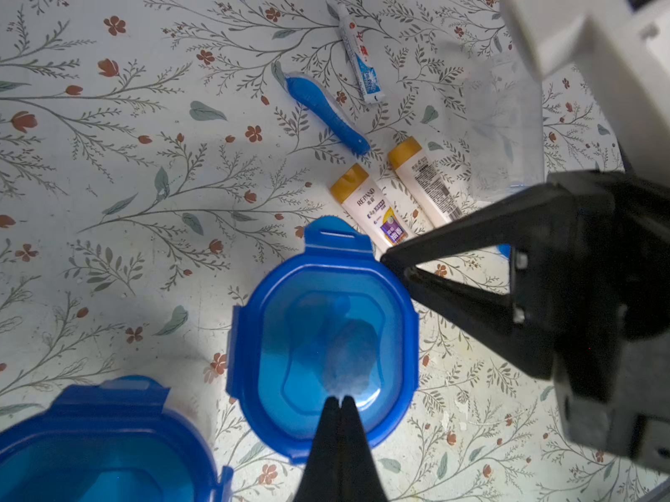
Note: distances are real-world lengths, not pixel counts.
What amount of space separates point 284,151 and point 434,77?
0.752 ft

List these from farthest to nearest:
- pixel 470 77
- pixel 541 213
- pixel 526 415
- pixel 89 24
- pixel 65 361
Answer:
1. pixel 470 77
2. pixel 526 415
3. pixel 89 24
4. pixel 65 361
5. pixel 541 213

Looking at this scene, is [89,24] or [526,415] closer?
[89,24]

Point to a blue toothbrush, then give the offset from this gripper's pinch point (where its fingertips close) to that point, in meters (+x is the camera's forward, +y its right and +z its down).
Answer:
[322,112], offset (0.193, -0.013, -0.183)

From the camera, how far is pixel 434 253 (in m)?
0.115

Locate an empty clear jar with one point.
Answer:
(501, 125)

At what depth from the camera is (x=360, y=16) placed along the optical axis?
0.339 meters

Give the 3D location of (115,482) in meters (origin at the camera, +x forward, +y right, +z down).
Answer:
(0.092, -0.072, 0.071)

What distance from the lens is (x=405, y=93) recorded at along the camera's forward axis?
0.344m

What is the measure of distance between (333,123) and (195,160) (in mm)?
138

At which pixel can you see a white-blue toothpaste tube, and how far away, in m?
[359,55], 0.312 m

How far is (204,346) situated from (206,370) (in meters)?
0.018

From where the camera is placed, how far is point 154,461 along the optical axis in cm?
9.6

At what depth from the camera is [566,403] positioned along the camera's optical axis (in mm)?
84

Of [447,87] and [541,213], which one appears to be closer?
[541,213]

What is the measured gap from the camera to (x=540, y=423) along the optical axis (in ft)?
1.099

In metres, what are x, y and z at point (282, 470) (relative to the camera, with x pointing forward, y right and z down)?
(0.238, -0.045, 0.174)

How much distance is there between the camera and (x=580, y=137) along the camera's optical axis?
44.5cm

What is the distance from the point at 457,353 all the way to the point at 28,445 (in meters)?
0.326

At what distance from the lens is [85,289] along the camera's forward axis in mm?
214
